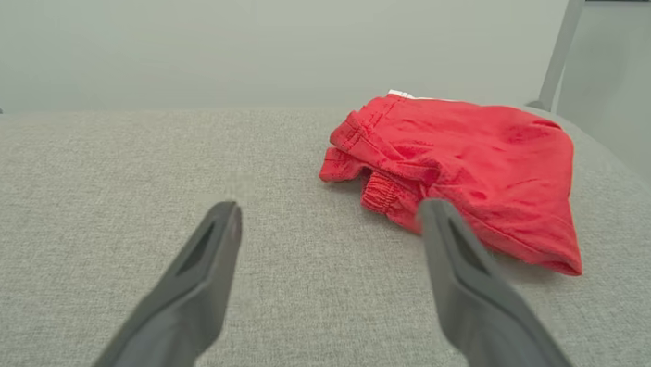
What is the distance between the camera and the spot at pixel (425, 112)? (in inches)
~13.3 inches
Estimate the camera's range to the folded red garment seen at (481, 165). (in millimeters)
~289 millimeters
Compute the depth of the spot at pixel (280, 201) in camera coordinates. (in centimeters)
~30.0 centimeters
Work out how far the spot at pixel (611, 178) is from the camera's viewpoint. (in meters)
~0.345 meters
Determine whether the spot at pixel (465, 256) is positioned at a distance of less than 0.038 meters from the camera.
no
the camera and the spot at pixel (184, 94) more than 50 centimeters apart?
yes
